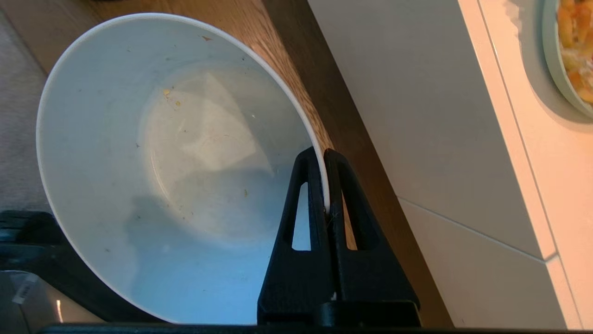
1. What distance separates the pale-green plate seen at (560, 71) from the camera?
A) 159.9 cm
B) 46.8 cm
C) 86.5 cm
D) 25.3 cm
D
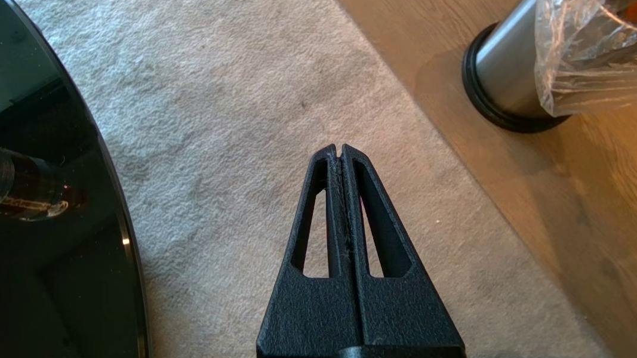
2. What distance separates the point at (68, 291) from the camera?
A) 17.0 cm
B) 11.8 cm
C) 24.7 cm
C
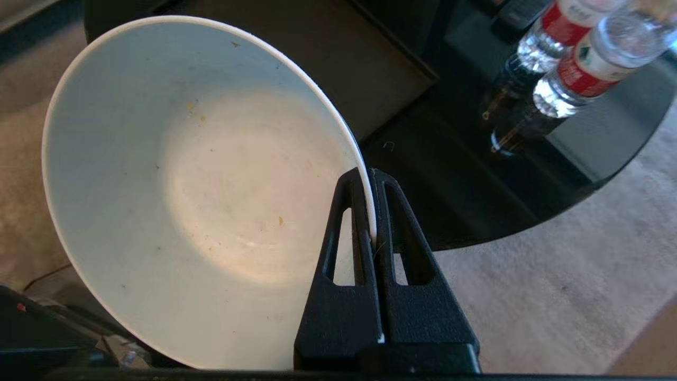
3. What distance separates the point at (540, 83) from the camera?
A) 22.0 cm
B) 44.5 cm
B
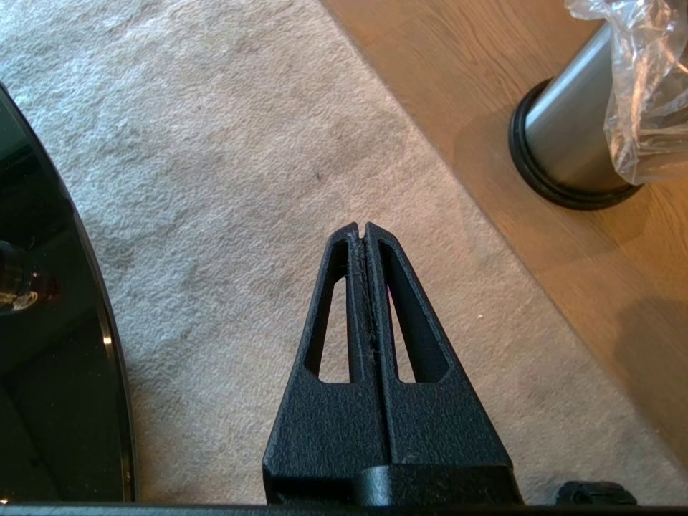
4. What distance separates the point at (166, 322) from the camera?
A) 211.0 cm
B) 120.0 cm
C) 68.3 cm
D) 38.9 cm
C
